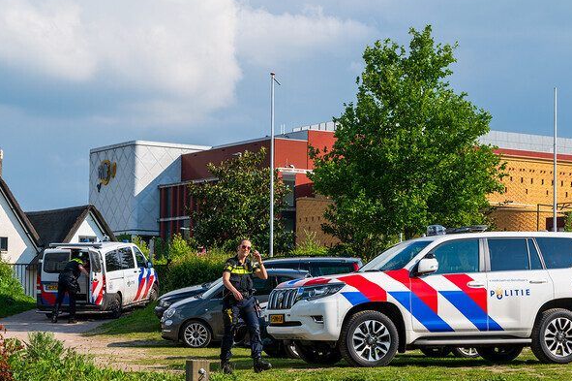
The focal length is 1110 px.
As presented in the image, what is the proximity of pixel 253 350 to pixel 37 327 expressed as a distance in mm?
15454

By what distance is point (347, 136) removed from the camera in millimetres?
36944

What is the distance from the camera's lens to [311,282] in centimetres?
1574

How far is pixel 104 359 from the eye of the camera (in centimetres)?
1828

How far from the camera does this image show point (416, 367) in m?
14.8

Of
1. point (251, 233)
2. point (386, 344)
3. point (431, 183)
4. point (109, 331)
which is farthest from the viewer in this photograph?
point (251, 233)

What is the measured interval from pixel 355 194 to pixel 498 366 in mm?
21149

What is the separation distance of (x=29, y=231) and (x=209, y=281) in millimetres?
37881

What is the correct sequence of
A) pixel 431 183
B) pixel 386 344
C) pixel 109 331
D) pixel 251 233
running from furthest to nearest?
1. pixel 251 233
2. pixel 431 183
3. pixel 109 331
4. pixel 386 344

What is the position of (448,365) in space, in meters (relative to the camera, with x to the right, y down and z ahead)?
(2.29, 2.45, 15.70)

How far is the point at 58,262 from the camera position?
30.8 metres

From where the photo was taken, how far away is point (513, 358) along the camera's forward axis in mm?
16632

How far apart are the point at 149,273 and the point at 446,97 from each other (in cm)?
1183

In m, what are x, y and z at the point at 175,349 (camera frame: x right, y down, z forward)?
(-2.11, 3.03, 21.27)

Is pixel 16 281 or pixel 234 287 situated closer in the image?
pixel 234 287

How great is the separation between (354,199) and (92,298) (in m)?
10.1

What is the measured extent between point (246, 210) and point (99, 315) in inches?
1219

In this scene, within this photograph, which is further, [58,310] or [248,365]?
[58,310]

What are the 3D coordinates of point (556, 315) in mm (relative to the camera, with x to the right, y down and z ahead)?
(3784, 1749, 15637)

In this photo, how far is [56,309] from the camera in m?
29.8

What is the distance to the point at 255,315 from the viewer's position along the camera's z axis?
15.1 metres

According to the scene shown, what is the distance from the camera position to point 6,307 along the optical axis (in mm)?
33925

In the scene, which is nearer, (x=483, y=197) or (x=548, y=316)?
(x=548, y=316)
